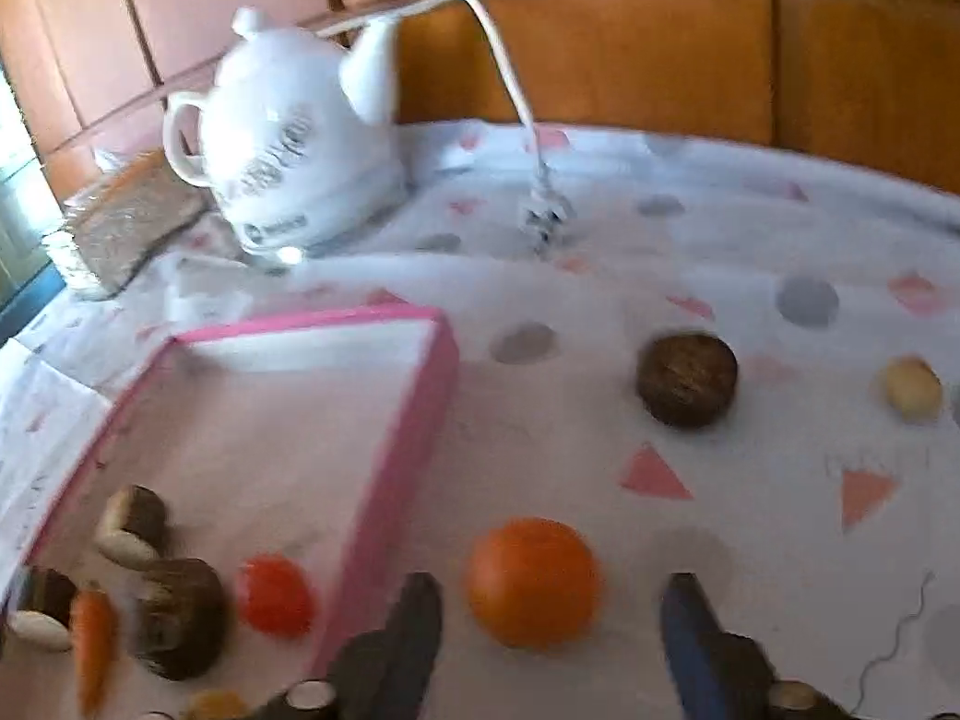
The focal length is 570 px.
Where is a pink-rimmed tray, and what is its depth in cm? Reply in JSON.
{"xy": [283, 433], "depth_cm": 24.5}
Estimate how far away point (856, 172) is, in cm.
30.6
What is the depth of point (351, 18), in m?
0.383
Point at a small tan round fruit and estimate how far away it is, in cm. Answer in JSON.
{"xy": [913, 387], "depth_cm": 20.2}
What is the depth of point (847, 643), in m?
0.155
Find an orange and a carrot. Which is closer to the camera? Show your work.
Orange: pixel (534, 583), depth ≈ 14.4 cm
Carrot: pixel (93, 617), depth ≈ 16.8 cm
Comparison: 14.4 < 16.8
Closer to the camera: orange
